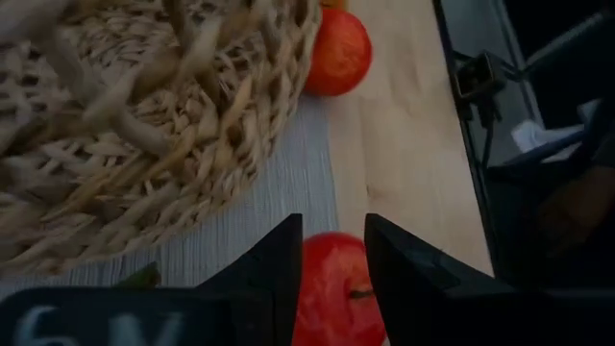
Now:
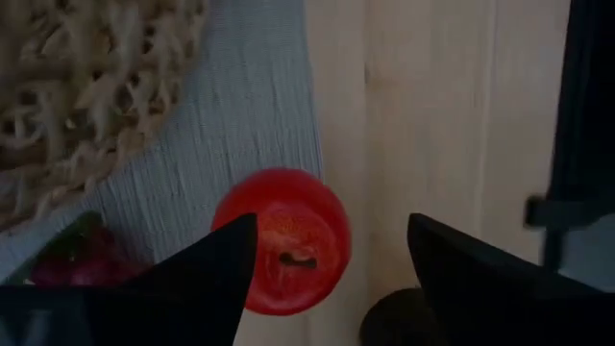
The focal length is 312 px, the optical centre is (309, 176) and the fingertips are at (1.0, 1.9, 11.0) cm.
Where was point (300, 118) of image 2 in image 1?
[327, 212]
